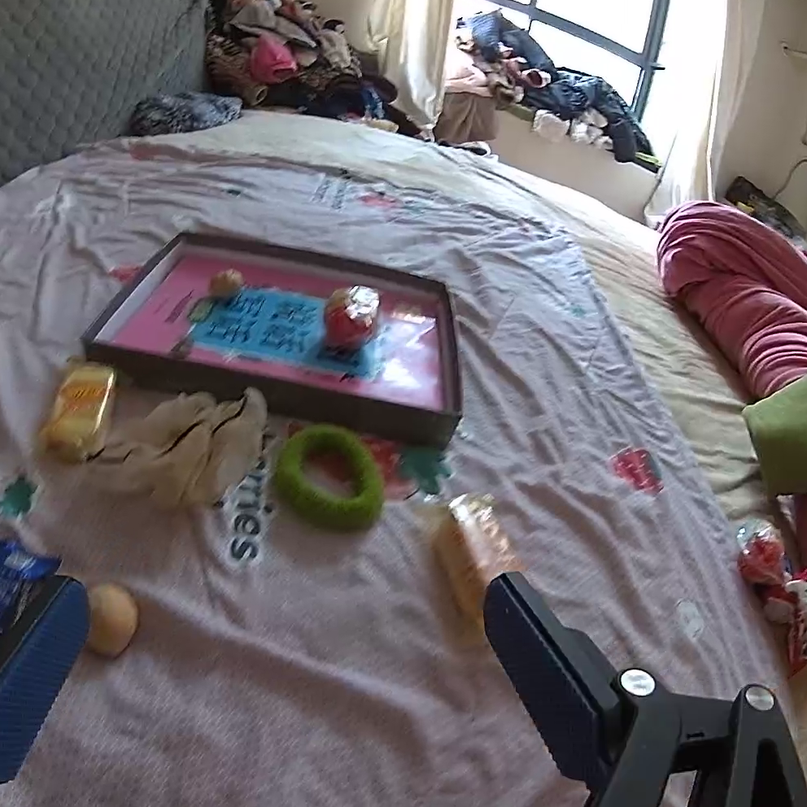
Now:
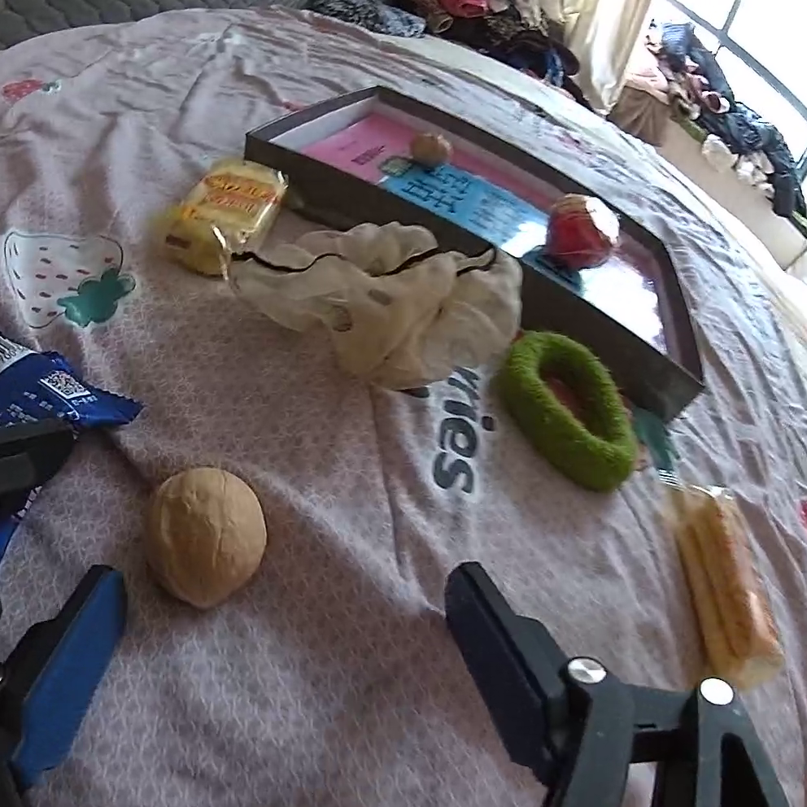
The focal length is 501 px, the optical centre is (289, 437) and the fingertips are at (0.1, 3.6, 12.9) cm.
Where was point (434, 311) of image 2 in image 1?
[205, 460]
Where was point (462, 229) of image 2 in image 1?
[249, 359]
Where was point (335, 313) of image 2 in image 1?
[143, 484]
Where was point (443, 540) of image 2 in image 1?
[236, 591]
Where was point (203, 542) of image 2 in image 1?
[103, 624]
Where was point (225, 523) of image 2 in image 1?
[112, 611]
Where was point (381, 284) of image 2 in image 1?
[164, 459]
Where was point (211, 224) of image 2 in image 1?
[71, 431]
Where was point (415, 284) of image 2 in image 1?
[183, 453]
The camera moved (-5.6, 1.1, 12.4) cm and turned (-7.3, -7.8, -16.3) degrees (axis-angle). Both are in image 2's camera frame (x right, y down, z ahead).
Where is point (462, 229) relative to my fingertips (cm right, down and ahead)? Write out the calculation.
Match in image 1: (249, 359)
Lens distortion: too large to triangulate
Depth by eye ≈ 23.0 cm
Right of the camera ≈ 8.9 cm
Down from the camera ≈ -10.7 cm
From the fingertips = (right, down, depth) − fingertips = (8.9, -10.7, 23.0) − (0.1, 3.6, 12.9) = (8.8, -14.3, 10.1) cm
Between the fingers? no
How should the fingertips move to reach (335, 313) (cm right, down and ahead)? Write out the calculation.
Match in image 1: (143, 484)
Lens distortion: too large to triangulate
Depth by eye ≈ 15.1 cm
Right of the camera = (x − centre x) × depth / focal length = (335 − 289) × 15.1 / 501 = 1.4 cm
Down from the camera = (y − centre y) × depth / focal length = (313 − 437) × 15.1 / 501 = -3.7 cm
From the fingertips = (right, down, depth) − fingertips = (1.4, -3.7, 15.1) − (0.1, 3.6, 12.9) = (1.3, -7.3, 2.2) cm
Between the fingers? no
